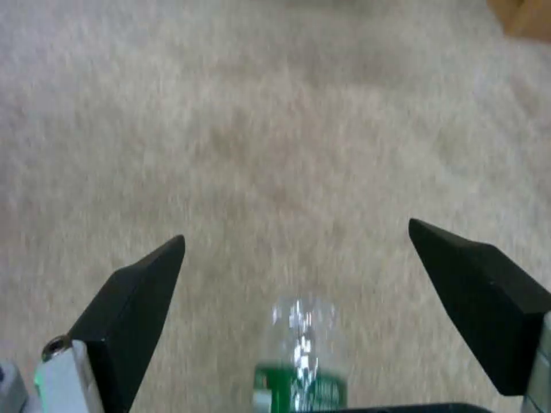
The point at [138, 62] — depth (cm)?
approx. 31.0 cm
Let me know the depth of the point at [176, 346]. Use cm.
approx. 20.5 cm
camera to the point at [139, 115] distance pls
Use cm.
approx. 28.2 cm
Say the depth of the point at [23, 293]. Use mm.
approx. 197 mm
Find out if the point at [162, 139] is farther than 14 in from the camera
no
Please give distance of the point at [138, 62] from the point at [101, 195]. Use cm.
approx. 13.2 cm
